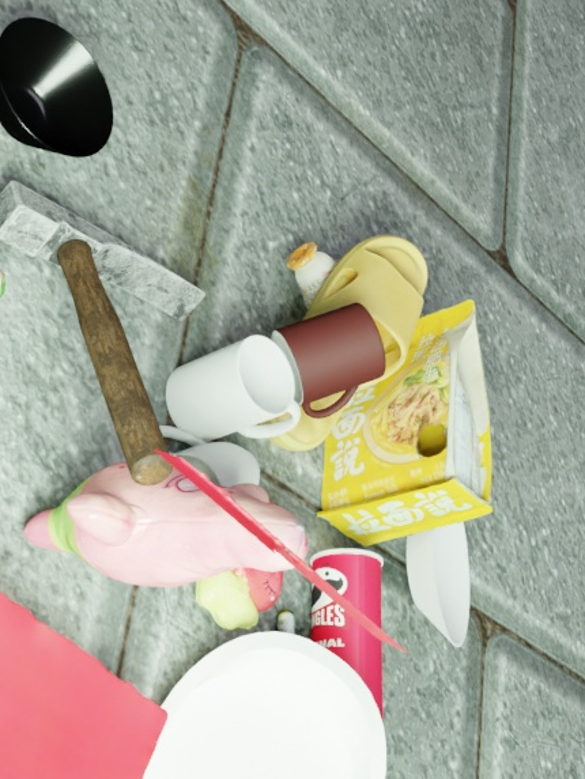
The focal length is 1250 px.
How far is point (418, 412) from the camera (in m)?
1.20
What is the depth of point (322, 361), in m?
1.11
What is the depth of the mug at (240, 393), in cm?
112.4
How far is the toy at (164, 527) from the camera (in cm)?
92.0
